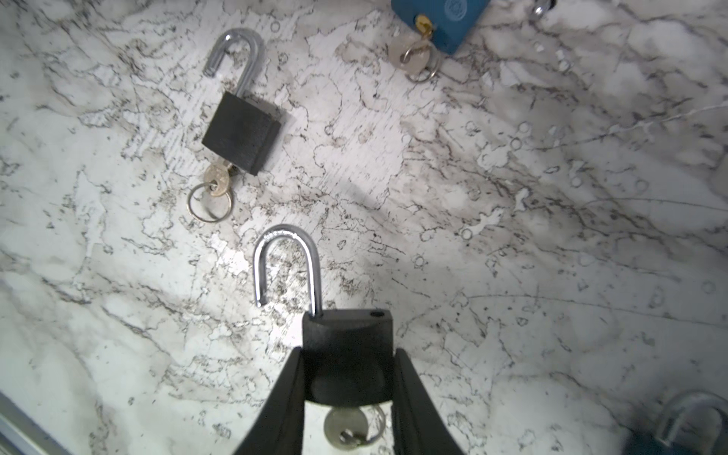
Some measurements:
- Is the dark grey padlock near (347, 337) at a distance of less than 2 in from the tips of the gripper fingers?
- yes
